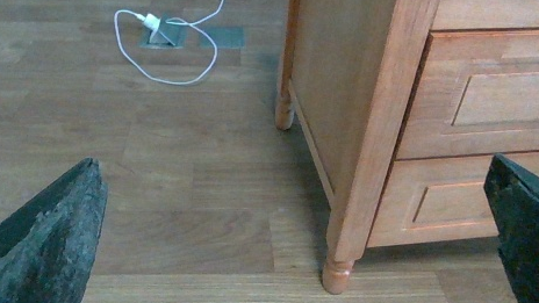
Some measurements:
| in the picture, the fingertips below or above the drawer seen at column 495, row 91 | below |
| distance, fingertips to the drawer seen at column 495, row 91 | 16 in |
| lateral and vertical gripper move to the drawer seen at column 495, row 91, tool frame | right by 9 in, then down by 6 in |
